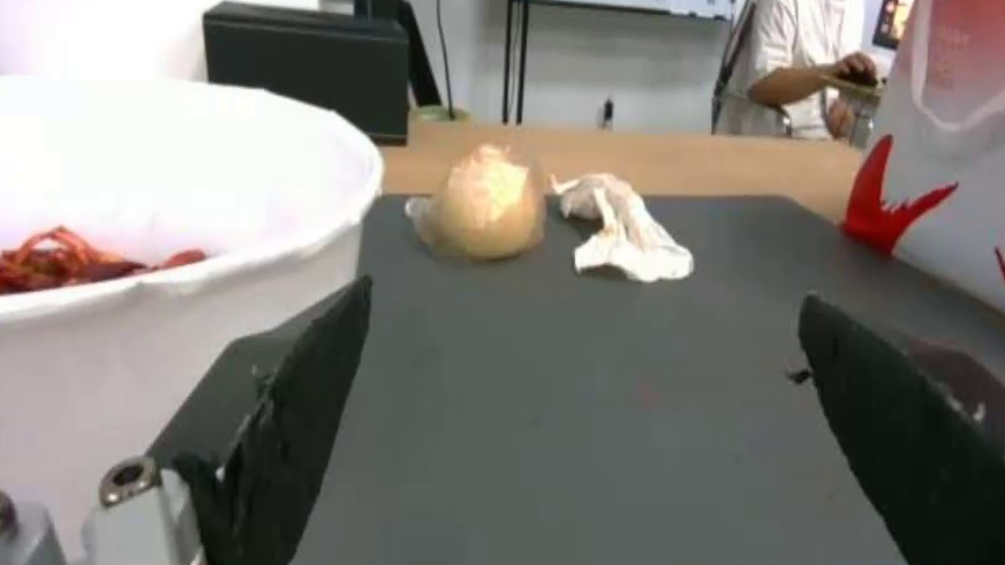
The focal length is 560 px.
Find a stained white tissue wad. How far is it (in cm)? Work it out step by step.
Pixel: (631, 242)
Edge pixels: (617, 178), (630, 277)
Size in pixels = sqrt((630 - 617)**2 + (277 - 178)**2) = 100 px
Real size ~ 8.5 cm
Distance = focal length * real size / size in pixels = 560 * 8.5 / 100 = 47.6 cm
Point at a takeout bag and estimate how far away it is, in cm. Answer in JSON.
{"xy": [973, 190], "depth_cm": 42.8}
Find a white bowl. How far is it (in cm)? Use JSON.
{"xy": [258, 179], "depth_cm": 30.8}
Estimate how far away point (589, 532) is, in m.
0.23
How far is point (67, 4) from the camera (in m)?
0.61
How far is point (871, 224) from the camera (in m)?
0.55
